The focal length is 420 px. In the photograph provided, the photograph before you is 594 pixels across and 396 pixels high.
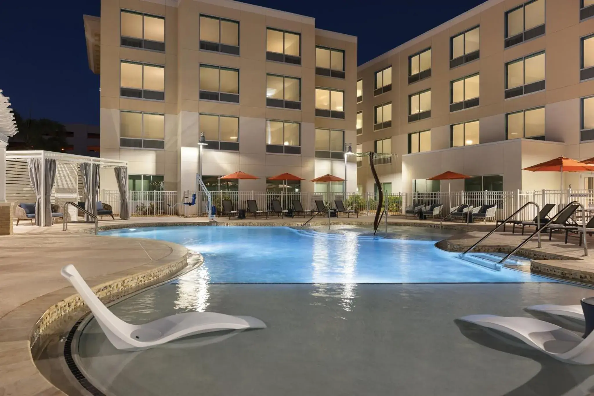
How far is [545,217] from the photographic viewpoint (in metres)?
13.6

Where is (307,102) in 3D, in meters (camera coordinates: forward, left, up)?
(24.67, -0.59, 5.63)

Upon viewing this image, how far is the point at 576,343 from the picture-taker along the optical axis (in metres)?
3.62

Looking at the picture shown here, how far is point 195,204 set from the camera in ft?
68.3

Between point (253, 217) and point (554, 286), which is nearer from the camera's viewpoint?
point (554, 286)

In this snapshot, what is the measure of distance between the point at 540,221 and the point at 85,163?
15393 mm

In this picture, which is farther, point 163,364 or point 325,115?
point 325,115

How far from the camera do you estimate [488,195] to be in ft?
60.2

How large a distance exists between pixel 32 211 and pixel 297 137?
1403cm

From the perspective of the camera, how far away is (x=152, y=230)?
1495 centimetres

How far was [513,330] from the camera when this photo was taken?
12.9 feet

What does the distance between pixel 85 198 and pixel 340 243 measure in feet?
33.3

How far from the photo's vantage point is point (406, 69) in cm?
2731

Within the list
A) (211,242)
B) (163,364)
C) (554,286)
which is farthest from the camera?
(211,242)

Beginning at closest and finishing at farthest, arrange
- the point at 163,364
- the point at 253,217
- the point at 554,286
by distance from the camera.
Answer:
the point at 163,364, the point at 554,286, the point at 253,217

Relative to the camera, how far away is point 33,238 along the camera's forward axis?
9.62 metres

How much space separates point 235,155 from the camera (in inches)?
906

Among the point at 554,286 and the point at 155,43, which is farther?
the point at 155,43

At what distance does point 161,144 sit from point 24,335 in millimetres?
20335

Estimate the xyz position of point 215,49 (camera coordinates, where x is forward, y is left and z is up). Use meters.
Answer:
(22.59, 4.37, 8.01)

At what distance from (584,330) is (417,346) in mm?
1827

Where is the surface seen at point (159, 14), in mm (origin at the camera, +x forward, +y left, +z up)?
(22156, 7261, 9707)

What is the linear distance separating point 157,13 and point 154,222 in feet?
41.2
